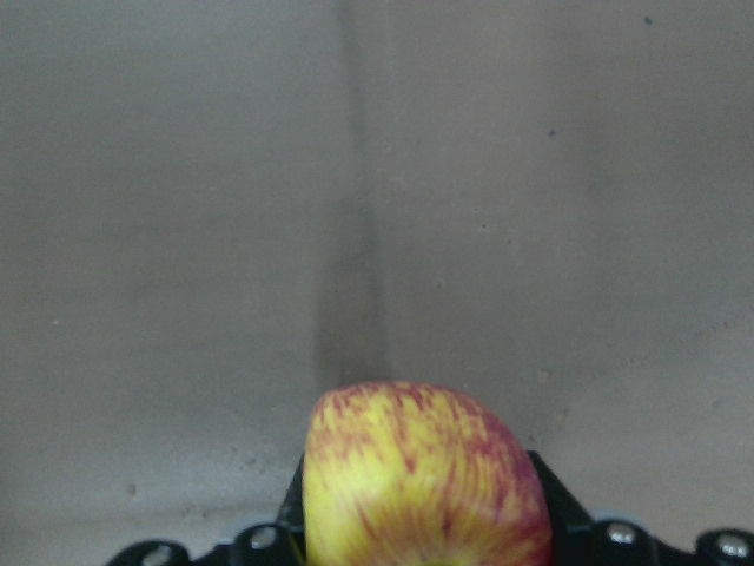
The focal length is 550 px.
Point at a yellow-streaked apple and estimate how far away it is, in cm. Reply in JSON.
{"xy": [420, 480], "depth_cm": 10.3}
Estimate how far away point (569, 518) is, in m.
0.12
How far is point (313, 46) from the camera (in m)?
0.18
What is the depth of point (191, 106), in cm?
17.8
